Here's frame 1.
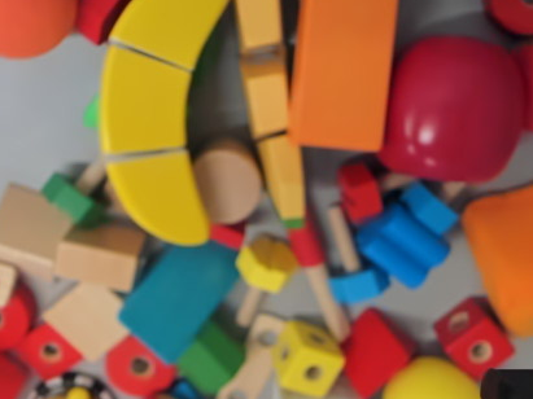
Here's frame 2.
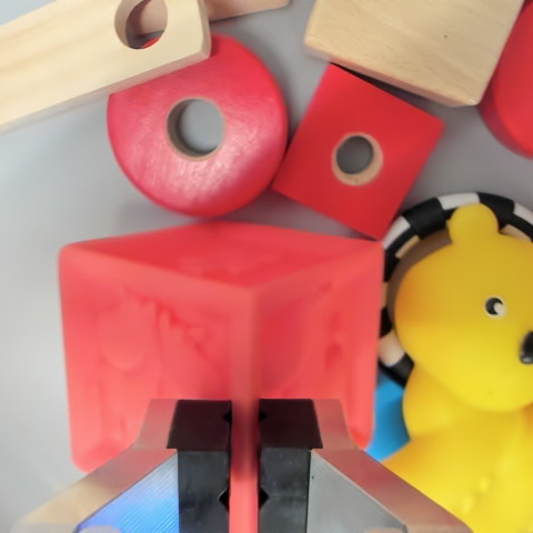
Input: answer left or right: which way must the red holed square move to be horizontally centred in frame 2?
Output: left
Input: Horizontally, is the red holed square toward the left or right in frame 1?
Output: right
